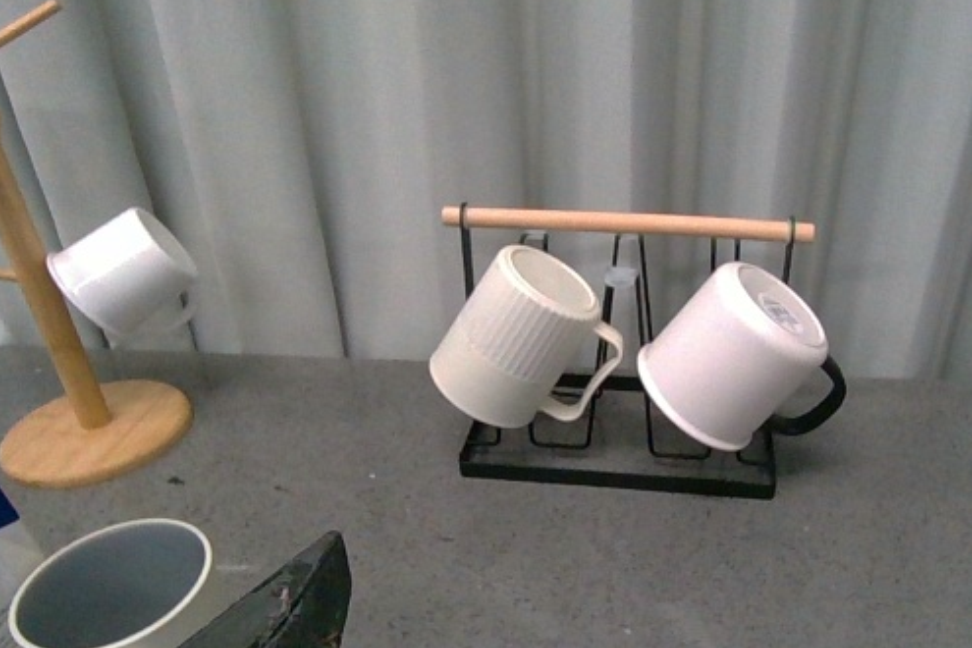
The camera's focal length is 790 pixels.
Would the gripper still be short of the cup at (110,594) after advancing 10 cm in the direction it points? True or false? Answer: True.
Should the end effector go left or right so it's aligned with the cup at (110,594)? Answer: Looks like left.
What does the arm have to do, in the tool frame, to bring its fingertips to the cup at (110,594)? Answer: The gripper should go 23.6 cm to the left, 20.3 cm down and 18.9 cm forward.
